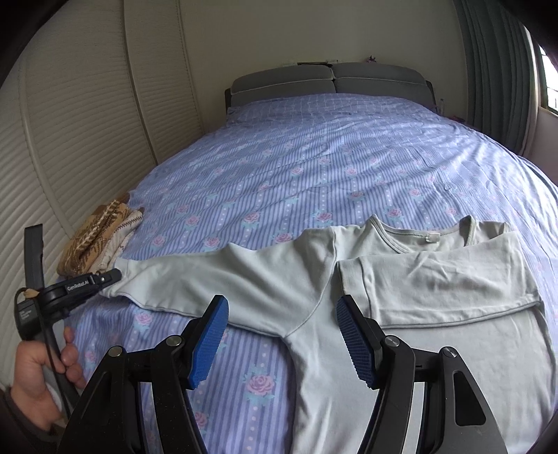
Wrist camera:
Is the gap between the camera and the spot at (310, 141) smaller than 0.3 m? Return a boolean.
False
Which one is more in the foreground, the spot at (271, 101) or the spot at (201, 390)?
The spot at (201, 390) is closer.
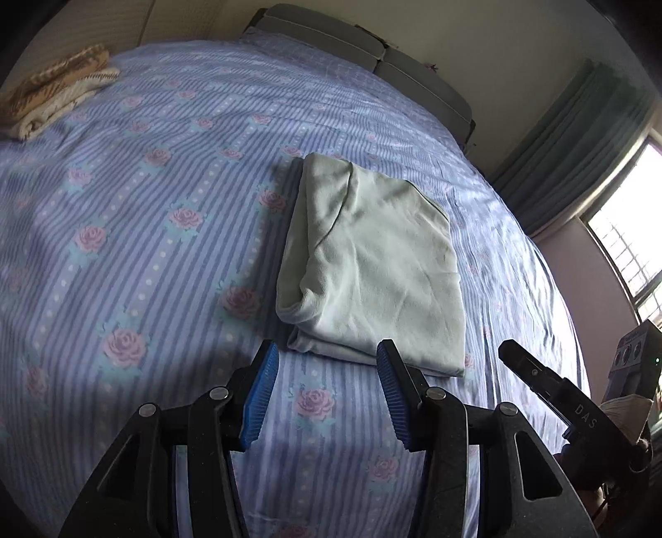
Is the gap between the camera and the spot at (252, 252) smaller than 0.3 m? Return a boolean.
True
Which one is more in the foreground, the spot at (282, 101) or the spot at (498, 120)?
The spot at (282, 101) is closer.
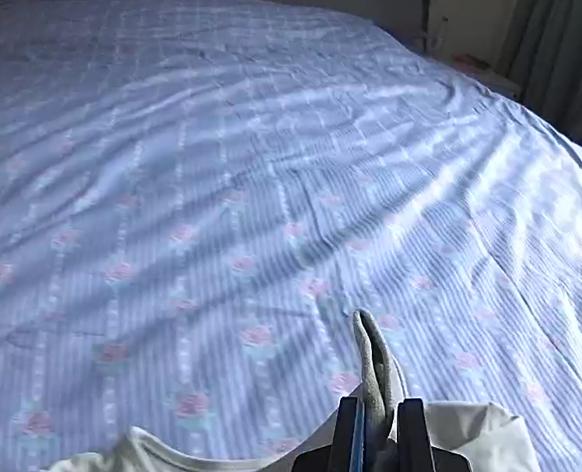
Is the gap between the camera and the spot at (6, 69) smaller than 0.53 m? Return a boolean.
False
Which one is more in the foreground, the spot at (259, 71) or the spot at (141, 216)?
The spot at (141, 216) is closer.
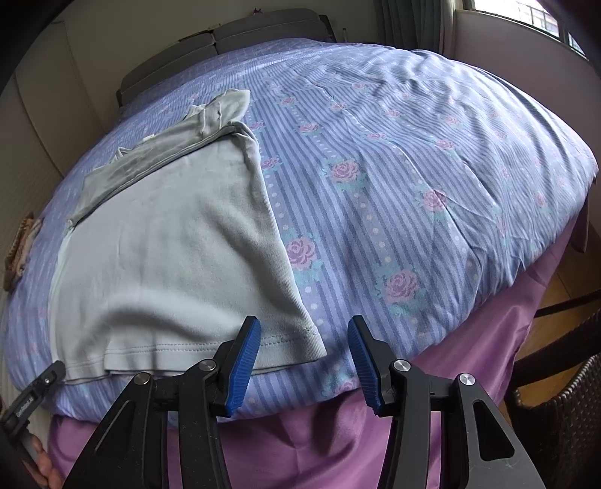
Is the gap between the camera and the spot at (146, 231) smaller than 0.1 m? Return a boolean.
False
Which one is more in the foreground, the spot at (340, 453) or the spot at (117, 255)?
The spot at (340, 453) is closer.
